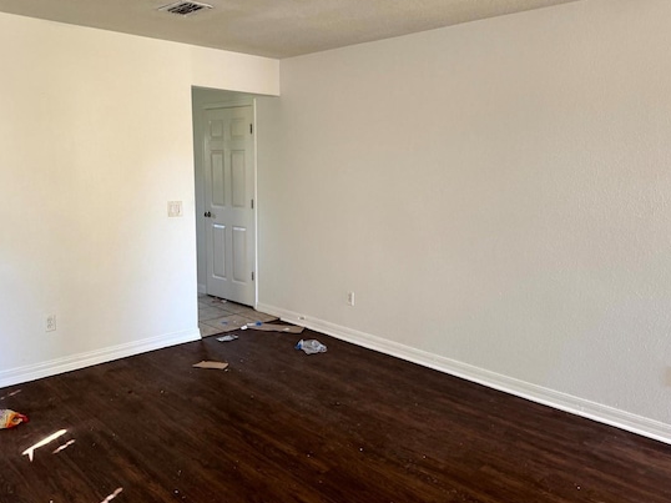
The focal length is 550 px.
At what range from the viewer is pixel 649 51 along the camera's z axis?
294 centimetres

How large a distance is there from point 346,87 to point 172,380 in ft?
8.61

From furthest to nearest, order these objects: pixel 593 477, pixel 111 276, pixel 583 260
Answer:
1. pixel 111 276
2. pixel 583 260
3. pixel 593 477

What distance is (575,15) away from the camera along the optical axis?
3169 mm

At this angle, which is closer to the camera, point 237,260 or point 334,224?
point 334,224

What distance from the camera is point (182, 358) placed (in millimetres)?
4188

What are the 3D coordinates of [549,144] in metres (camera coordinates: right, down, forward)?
(1.29, -0.65, 3.35)

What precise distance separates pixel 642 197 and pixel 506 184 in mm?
791

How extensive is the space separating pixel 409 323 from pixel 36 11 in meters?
3.30

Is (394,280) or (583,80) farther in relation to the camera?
(394,280)

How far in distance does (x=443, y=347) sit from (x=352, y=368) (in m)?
0.69

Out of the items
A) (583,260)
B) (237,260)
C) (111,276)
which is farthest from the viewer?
(237,260)

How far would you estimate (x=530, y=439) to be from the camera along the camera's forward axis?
3.05 m

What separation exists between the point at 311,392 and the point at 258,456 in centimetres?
85

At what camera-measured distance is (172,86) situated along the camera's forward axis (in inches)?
167

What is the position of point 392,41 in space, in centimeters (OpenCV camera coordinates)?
(42, -156, 408)

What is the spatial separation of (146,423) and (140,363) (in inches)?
40.0

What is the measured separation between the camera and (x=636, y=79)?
2.99m

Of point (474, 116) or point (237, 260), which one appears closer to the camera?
point (474, 116)

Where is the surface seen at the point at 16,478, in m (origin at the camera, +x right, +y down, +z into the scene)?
(-1.51, 1.08, 2.55)

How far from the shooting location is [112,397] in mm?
3474

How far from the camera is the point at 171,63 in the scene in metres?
4.20

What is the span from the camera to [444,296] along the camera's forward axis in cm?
398
